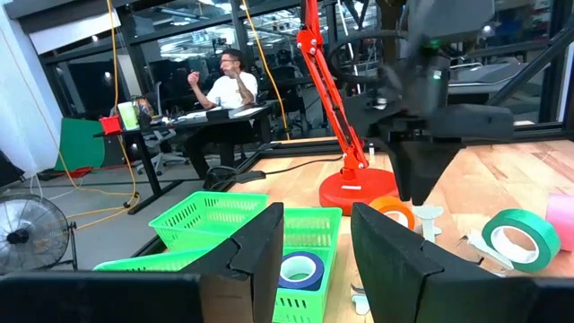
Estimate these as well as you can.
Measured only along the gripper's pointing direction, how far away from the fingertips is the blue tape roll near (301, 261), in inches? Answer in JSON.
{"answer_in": 7.6}
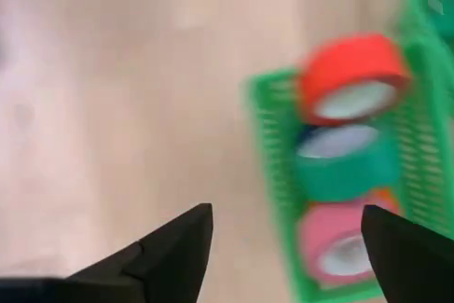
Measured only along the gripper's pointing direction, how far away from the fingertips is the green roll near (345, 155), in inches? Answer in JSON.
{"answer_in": 2.8}
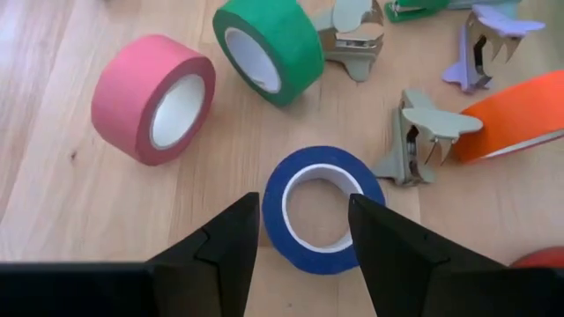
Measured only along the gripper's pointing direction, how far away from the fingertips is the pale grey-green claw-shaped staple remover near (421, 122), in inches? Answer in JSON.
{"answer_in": 1.4}
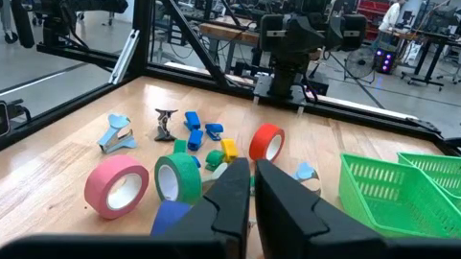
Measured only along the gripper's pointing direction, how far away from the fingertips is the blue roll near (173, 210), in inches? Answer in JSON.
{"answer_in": 4.8}
